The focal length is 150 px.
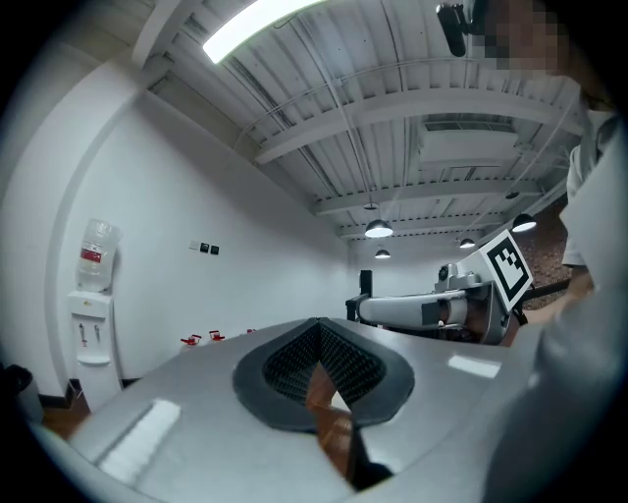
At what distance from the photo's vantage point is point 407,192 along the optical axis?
8.212 feet

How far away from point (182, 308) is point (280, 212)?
190.8cm

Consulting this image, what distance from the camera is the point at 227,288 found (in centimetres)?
152.8

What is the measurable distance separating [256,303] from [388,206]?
3.578 metres

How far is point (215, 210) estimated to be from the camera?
1.439 metres

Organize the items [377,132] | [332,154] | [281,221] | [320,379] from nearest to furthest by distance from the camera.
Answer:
1. [320,379]
2. [377,132]
3. [332,154]
4. [281,221]

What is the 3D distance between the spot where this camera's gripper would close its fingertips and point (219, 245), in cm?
173.8

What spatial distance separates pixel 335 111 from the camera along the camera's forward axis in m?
1.294

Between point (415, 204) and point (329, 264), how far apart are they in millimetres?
2789

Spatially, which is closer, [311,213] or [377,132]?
[377,132]

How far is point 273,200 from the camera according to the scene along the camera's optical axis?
2.270 m

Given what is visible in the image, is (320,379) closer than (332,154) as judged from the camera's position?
Yes

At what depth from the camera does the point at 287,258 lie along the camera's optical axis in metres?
2.536

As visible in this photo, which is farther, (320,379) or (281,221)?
(281,221)

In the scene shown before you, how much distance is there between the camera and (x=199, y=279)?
4.112ft

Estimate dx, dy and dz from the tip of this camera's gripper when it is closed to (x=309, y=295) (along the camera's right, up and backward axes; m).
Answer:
(-0.107, -0.982, -3.009)

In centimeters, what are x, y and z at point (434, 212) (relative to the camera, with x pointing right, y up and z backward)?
(337.0, 97.9, -343.7)

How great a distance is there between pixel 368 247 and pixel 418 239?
197.7 cm

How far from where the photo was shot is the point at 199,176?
1.245 m

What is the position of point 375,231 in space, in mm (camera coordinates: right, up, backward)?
(1070, 283, -2473)

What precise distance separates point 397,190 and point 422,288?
4.062 metres

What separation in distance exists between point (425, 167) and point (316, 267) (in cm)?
284.3

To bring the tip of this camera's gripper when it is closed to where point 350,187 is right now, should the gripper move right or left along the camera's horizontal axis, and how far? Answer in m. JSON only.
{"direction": "right", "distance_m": 0.738}

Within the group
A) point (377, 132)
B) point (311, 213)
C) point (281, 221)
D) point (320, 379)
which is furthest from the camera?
point (311, 213)

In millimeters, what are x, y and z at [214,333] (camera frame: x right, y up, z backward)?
(-1022, -883, -1224)

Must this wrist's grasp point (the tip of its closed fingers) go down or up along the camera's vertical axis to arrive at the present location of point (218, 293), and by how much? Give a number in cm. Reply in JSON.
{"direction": "down", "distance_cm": 44.9}

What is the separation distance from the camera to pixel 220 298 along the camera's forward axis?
1.435m
